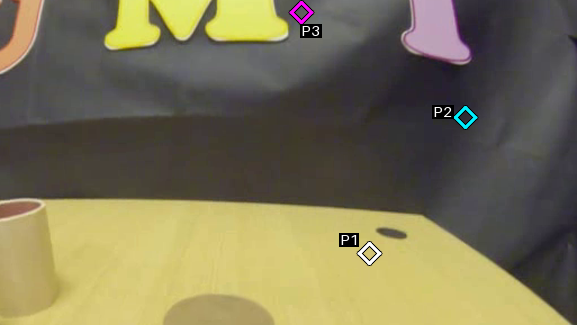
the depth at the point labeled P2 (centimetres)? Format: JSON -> {"estimate_cm": 70.6}
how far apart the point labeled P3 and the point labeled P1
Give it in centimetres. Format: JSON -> {"estimate_cm": 52.3}
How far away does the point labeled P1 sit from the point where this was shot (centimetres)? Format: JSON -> {"estimate_cm": 48.6}
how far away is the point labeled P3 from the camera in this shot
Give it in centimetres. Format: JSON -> {"estimate_cm": 67.3}
